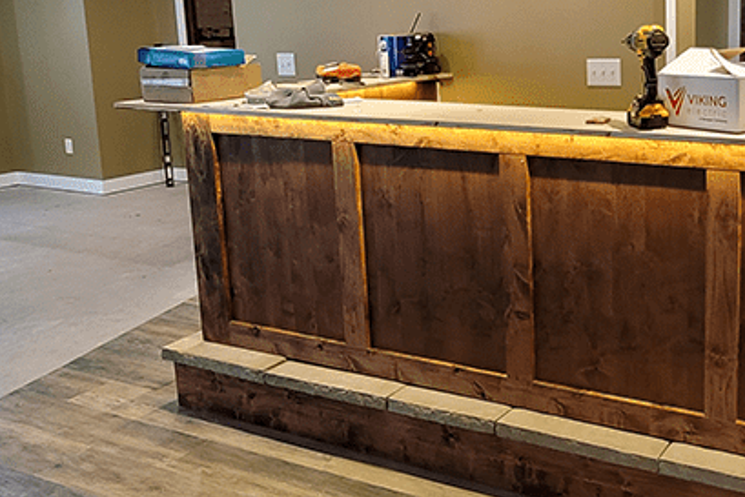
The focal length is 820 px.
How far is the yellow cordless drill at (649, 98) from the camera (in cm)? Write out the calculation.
Edges: (647, 24), (646, 129)
Actual span ≈ 27.0 cm
Span in pixels = √((647 − 646)² + (129 − 24)²) = 105 px
Distance = focal length × actual span ÷ span in pixels = 820 × 27.0 ÷ 105 = 210.9 cm
